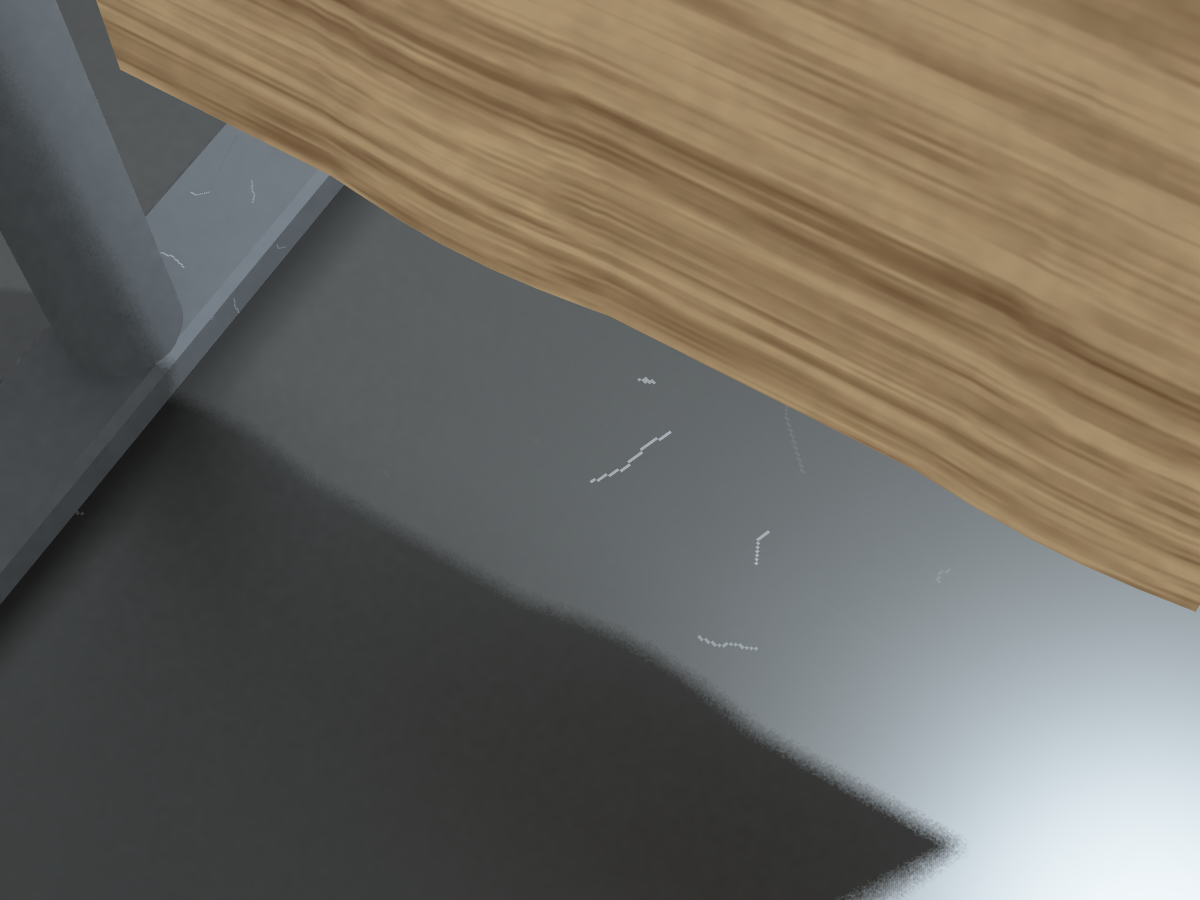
the spot at [834, 360] observed depth = 230 millimetres
viewer distance to the spot at [10, 277] = 440 millimetres
the spot at [5, 414] depth from viewpoint = 409 millimetres
the spot at [409, 252] range from camera = 440 millimetres
